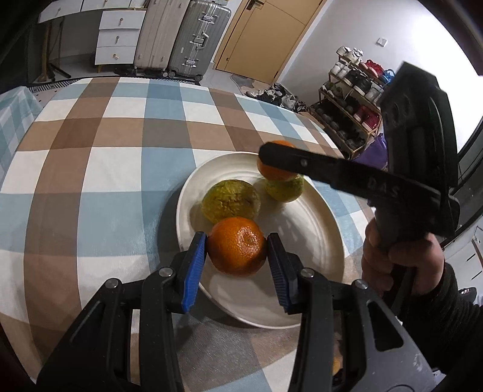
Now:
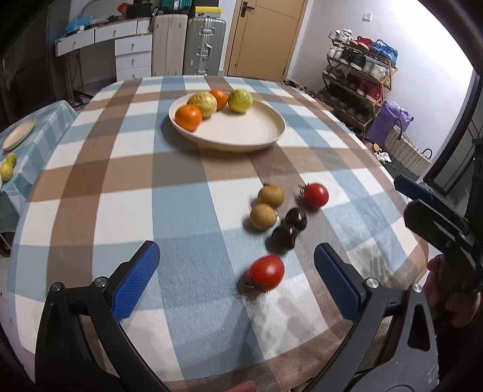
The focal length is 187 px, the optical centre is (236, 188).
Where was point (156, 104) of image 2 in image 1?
[135, 159]
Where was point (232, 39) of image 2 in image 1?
[231, 31]
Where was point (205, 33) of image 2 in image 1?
[205, 19]
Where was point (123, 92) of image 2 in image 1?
[82, 108]
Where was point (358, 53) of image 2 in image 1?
[365, 77]
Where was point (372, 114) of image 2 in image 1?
[364, 141]
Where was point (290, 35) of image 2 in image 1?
[292, 39]
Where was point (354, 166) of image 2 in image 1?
hidden
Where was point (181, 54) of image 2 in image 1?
[173, 38]
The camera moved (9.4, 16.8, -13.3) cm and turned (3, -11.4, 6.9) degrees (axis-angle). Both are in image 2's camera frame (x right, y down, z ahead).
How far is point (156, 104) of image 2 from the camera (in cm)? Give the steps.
In image 1: (135, 159)
Lens distortion: too large to triangulate
Depth ~ 33.8 cm
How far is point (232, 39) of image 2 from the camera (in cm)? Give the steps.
In image 1: (231, 31)
Lens distortion: too large to triangulate
Depth ~ 171.6 cm
